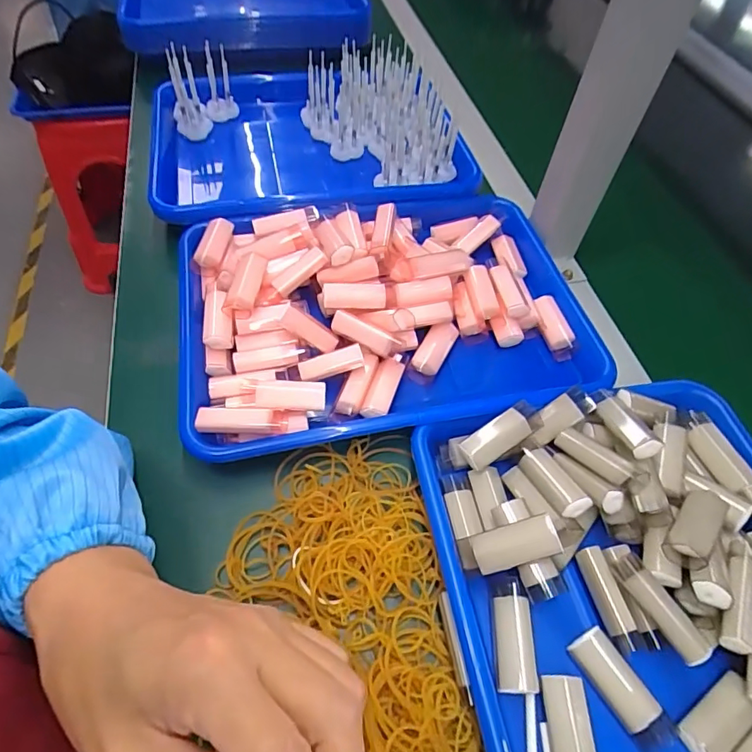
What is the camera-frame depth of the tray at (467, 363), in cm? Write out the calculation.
Opposite edges: (177, 421), (603, 344)
Actual size across the view ≈ 37.2 cm
Size in pixels = √((603 − 177)² + (421 − 344)²) = 433 px
Focal length ≈ 500 px
Distance = focal length × actual size ÷ size in pixels = 500 × 37.2 ÷ 433 = 43.0 cm
